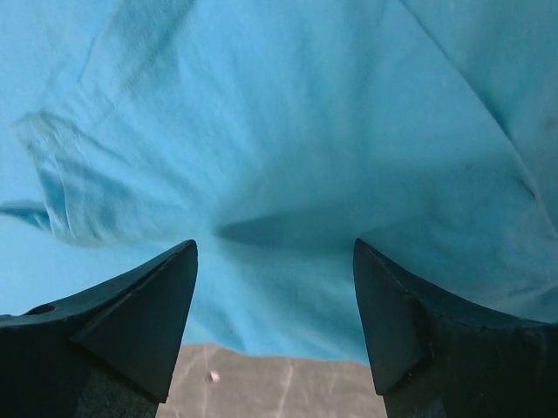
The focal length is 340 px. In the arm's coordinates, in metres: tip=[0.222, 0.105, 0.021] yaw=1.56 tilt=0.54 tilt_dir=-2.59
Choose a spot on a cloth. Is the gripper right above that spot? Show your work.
Cloth: at (272, 132)
Where the gripper would land: (276, 245)
Offset right in the image ≈ -0.002 m
Offset up in the image ≈ 0.050 m
Image right, in the arm's axes = (cos(yaw), sin(yaw)) = (cos(1.56), sin(1.56)) = (0.011, 1.000)
Image up, in the arm's axes = (-sin(yaw), cos(yaw)) = (-1.000, 0.011)
Move = offset right · image right + offset up · image up = -0.002 · (0.011, 1.000) + 0.050 · (-1.000, 0.011) = (-0.050, -0.001) m
Target = tip + move = (0.222, 0.105) + (-0.050, -0.001) = (0.172, 0.104) m
Length of the move = √((-0.050)² + (-0.001)²) = 0.050 m
Lined up (within 0.02 m)? 0.050 ≥ 0.02, so no
